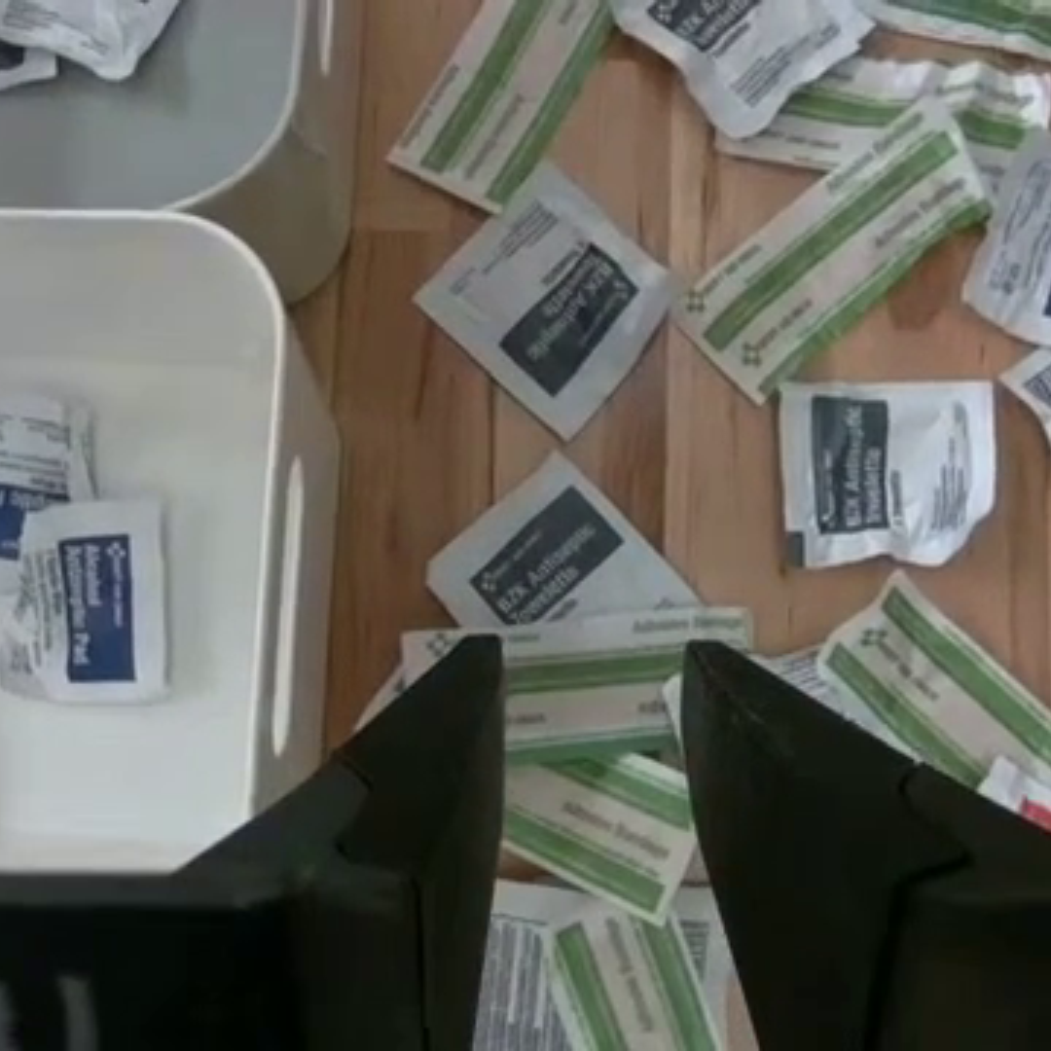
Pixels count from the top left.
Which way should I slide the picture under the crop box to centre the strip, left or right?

left

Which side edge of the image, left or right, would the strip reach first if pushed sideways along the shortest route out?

right

